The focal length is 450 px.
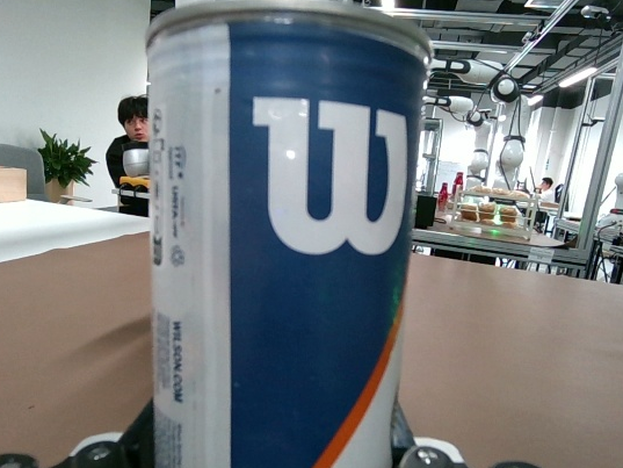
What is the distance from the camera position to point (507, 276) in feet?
3.211

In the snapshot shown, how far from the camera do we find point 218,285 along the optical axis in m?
0.088

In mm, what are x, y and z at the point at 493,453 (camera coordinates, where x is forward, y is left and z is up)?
(316, -131, -158)

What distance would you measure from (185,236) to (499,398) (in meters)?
0.397

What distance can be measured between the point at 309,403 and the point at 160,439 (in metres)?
0.037

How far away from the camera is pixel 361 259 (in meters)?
0.092

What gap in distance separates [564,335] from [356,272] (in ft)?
2.061

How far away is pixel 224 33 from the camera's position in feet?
0.272

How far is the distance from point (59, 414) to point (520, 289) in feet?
2.632

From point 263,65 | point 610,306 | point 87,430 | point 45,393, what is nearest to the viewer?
point 263,65

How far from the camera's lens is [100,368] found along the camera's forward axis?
0.369m

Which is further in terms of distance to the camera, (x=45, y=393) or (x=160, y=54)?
(x=45, y=393)

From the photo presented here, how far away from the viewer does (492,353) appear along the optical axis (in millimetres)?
512

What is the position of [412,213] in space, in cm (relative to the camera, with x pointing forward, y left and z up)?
(10.3, -2.3, 0.5)

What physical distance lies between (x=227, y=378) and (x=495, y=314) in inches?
25.96

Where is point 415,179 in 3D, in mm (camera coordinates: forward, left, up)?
(103, -24, 12)

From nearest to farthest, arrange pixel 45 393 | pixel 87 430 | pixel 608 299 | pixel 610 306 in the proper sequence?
pixel 87 430
pixel 45 393
pixel 610 306
pixel 608 299

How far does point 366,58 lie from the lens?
87 millimetres

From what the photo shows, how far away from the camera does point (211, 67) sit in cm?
8.4

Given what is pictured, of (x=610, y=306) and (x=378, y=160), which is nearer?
(x=378, y=160)

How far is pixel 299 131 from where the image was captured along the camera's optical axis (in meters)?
0.084

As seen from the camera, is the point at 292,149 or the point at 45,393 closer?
the point at 292,149

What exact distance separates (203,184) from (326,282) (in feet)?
0.101
